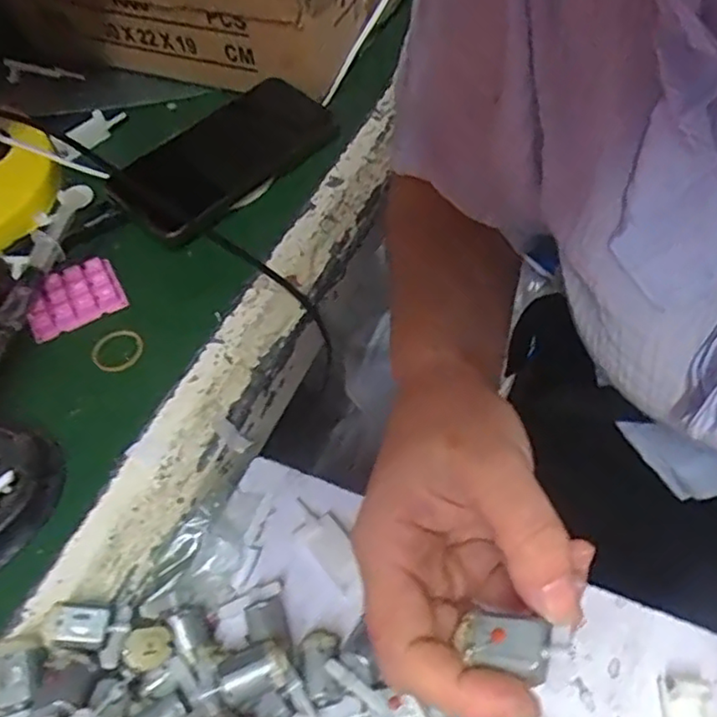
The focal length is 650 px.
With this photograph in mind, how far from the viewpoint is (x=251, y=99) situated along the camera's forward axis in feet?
1.690

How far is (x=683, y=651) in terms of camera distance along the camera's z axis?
0.935 feet

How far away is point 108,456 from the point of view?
42.6cm

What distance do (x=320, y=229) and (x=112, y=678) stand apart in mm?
285

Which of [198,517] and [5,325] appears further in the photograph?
[5,325]

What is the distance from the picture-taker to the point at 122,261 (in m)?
0.474

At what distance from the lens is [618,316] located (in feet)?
0.908

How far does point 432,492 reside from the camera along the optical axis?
0.221 metres

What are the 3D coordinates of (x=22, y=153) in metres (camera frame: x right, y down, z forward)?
(-0.247, -0.151, 0.496)

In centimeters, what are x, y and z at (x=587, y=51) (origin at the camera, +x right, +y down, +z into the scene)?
(8.1, -10.9, 22.8)

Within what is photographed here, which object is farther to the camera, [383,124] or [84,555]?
[383,124]

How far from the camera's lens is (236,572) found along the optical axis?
32.1cm

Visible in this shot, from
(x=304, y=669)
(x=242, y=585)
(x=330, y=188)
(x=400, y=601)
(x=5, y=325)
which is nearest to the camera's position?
(x=400, y=601)

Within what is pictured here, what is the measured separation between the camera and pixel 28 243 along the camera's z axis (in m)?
0.442

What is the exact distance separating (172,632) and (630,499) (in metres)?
0.378

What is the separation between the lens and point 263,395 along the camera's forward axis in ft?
1.241

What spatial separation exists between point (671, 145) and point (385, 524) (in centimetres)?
16.1

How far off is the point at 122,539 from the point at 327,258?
20.7 cm

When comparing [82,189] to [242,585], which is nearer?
[242,585]

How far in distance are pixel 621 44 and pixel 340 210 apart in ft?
0.831

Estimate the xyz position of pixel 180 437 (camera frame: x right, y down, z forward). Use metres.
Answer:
(-0.095, 0.043, 0.355)

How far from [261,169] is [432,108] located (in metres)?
0.185

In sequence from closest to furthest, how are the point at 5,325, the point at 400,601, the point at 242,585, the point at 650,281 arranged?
1. the point at 400,601
2. the point at 650,281
3. the point at 242,585
4. the point at 5,325
